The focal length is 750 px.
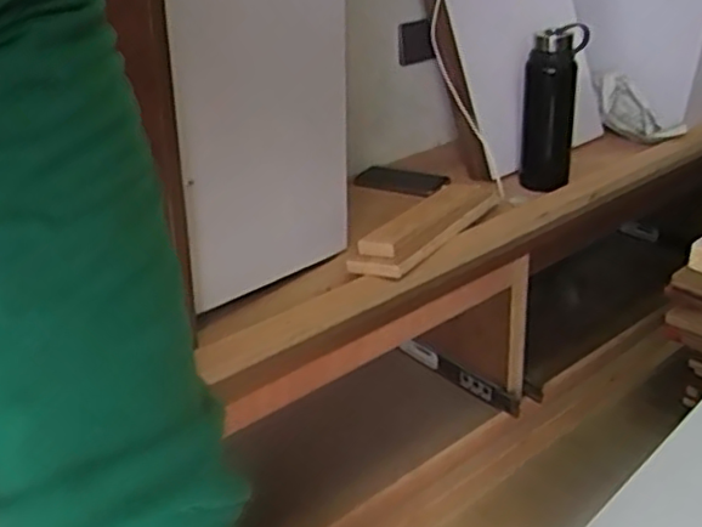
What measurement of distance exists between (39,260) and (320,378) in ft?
2.466

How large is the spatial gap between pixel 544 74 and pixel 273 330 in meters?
0.632

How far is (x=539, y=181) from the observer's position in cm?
135.1

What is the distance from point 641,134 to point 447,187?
1.603ft

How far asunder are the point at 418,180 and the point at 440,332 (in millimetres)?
282

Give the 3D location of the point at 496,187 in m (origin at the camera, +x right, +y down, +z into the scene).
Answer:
(0.245, -0.128, 1.266)

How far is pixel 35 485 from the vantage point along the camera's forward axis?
24.9cm

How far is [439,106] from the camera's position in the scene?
1434mm

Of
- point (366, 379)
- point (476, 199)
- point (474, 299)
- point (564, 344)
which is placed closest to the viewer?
point (474, 299)

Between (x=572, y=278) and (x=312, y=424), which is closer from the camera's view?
(x=312, y=424)

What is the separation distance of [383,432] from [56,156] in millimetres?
1072

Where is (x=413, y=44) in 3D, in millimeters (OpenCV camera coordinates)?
(116, -408, 1394)

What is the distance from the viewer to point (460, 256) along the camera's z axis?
1.079 metres

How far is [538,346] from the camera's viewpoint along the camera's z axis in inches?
61.82

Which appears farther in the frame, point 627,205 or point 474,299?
point 627,205

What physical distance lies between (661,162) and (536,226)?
1.219ft

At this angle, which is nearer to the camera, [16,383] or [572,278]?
[16,383]

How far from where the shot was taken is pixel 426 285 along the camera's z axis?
1038mm

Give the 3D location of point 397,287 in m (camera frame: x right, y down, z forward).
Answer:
(0.064, 0.033, 1.029)

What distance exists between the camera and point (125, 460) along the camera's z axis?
9.61 inches

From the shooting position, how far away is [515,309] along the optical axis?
119.2cm

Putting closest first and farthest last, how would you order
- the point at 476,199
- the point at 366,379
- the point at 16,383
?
the point at 16,383
the point at 476,199
the point at 366,379

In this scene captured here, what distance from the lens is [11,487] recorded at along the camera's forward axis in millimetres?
254
